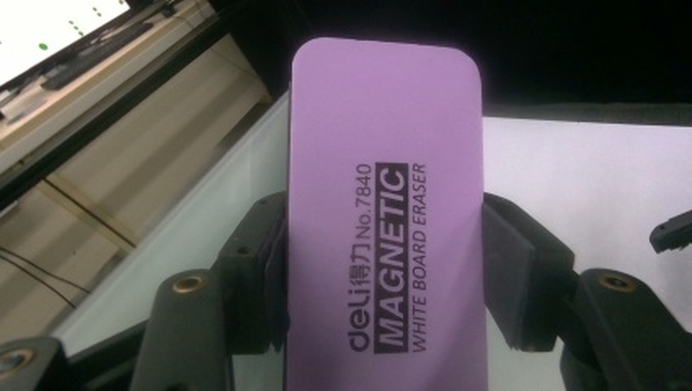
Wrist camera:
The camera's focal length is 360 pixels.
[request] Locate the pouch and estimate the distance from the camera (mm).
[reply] I don't see the pouch anywhere in the frame.
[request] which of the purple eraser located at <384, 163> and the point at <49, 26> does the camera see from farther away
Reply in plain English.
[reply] I think the point at <49, 26>.
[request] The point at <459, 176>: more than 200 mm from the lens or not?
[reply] no
